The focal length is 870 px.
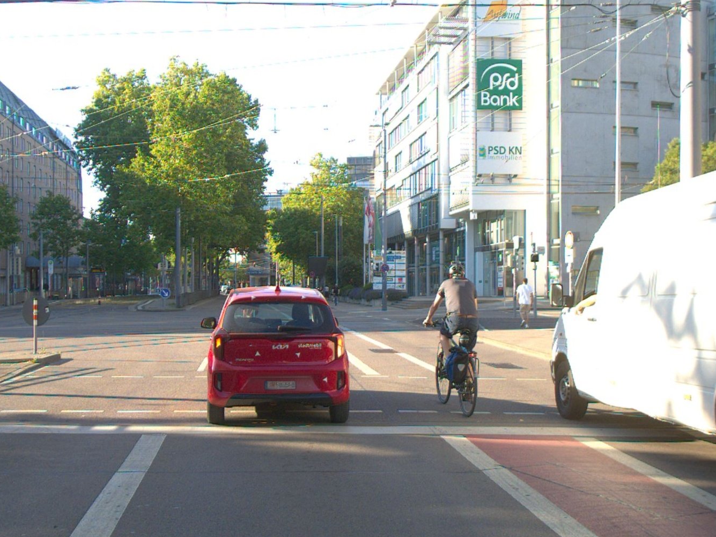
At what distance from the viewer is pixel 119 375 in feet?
47.7

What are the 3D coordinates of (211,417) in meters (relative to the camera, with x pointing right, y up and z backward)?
(-1.68, -1.63, -9.89)

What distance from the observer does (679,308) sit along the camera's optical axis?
309 inches

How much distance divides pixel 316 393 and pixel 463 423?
1.86 meters

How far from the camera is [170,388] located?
503 inches

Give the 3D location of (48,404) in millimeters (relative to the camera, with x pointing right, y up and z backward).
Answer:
(-3974, -1668, -10972)

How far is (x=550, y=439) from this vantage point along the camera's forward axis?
893cm

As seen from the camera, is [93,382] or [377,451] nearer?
[377,451]

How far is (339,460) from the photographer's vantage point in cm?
765

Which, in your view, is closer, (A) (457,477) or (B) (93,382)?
(A) (457,477)

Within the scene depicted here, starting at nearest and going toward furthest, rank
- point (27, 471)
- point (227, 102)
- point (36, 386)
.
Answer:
point (27, 471) → point (36, 386) → point (227, 102)

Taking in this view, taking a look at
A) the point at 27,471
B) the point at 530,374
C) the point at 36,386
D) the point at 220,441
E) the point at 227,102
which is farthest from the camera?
the point at 227,102

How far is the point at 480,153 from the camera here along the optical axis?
217ft

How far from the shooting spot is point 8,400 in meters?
11.2

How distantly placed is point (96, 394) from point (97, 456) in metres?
4.41

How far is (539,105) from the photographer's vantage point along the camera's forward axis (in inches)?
2647

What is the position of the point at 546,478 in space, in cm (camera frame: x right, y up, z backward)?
(154, -164, -713)

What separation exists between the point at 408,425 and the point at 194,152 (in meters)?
52.8

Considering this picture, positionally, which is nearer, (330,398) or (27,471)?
(27,471)

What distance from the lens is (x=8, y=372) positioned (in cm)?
1459

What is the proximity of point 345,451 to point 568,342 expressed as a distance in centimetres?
379

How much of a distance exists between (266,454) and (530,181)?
201ft

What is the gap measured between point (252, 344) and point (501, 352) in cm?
1303
